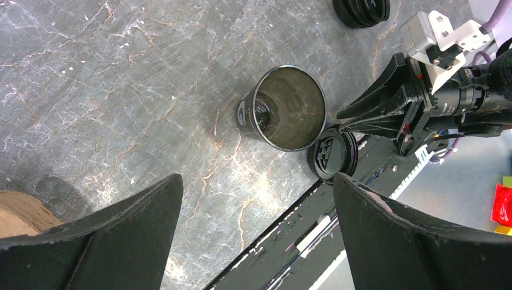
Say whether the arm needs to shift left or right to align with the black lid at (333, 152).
Right.
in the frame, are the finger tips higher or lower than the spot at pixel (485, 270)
Higher.
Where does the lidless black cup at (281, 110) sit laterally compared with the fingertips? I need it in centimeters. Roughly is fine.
Right by 3 cm.
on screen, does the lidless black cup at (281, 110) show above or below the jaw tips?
Above.
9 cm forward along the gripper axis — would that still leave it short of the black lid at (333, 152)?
Yes.
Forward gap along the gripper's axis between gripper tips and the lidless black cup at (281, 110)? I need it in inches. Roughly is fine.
7 in.
